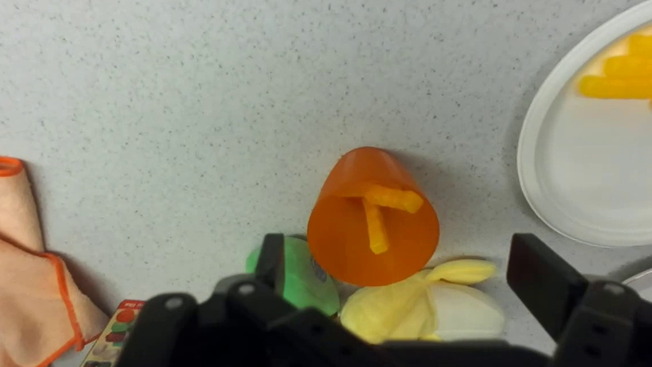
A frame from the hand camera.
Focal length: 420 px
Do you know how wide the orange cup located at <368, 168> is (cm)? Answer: 8.0cm.
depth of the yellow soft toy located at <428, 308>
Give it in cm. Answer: 31.7cm.
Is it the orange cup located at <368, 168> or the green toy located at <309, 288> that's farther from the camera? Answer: The green toy.
